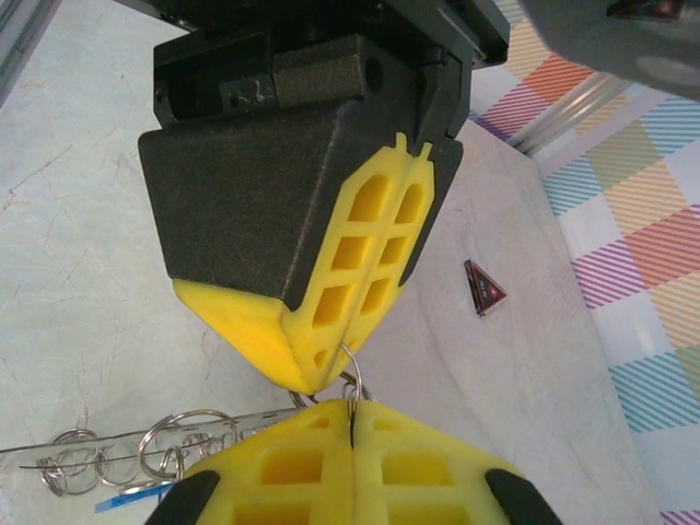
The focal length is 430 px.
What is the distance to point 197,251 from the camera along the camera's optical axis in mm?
87

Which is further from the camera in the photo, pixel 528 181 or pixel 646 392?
pixel 528 181

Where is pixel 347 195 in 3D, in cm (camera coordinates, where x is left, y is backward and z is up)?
(0.0, -7.5, 1.2)

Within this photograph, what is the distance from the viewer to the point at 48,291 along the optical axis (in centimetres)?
23.8

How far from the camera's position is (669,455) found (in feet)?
1.69

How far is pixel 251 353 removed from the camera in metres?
0.09

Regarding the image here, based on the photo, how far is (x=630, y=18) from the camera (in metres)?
0.06

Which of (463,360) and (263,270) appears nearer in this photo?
(263,270)

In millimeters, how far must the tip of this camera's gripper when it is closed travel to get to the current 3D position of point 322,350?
17

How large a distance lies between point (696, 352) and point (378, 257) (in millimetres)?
608

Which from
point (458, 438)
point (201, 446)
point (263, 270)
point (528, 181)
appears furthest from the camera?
point (528, 181)

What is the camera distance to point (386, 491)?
0.06 m

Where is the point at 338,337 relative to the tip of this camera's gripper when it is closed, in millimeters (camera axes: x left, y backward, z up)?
(3, -4, 19)

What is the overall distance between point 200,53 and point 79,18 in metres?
0.34

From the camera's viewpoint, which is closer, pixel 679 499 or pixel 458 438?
pixel 458 438

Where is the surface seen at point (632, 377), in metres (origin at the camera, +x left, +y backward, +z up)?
(-0.384, -0.568, -0.152)

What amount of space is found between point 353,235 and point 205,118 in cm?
4.2

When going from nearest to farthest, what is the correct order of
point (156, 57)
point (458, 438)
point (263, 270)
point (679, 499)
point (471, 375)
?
point (263, 270)
point (156, 57)
point (458, 438)
point (471, 375)
point (679, 499)

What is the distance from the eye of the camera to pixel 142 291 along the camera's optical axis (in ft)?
0.88

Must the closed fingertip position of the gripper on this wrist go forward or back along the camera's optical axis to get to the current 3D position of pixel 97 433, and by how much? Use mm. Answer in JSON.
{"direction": "forward", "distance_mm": 129}

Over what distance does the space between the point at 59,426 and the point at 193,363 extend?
0.07 m

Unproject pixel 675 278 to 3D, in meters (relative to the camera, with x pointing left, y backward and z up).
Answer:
(-0.436, -0.561, -0.019)

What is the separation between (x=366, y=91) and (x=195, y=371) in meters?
0.23

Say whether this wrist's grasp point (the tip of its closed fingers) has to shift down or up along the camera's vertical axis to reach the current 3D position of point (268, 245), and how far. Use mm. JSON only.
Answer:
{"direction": "up", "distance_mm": 38}

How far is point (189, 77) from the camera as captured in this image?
0.10m

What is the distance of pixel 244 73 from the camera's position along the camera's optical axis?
0.08 m

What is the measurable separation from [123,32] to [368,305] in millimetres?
370
